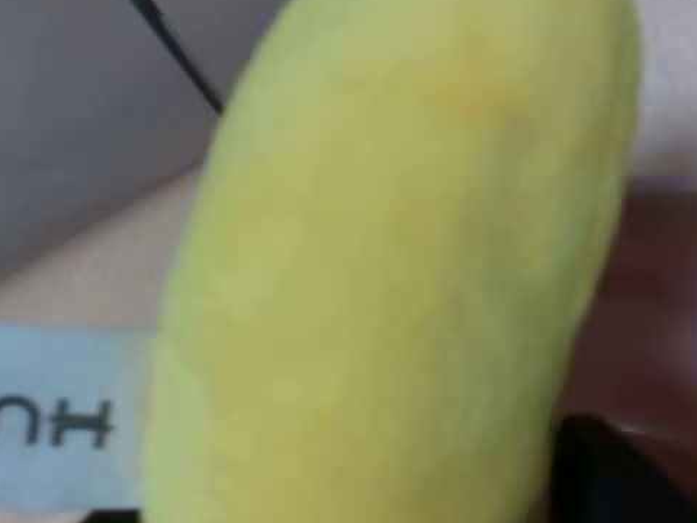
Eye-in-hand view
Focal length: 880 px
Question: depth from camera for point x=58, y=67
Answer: It's roughly 21.8cm from the lens.

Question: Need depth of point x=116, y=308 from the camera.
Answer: Its depth is about 23.0cm.

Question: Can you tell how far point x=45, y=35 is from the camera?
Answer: Estimated at 20.8cm.

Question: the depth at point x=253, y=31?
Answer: Around 23.4cm.

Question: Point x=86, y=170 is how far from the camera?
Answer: Approximately 24.0cm.

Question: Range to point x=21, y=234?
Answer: I'd say 24.2cm.

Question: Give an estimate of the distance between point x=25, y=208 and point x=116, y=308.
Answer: 4.1cm

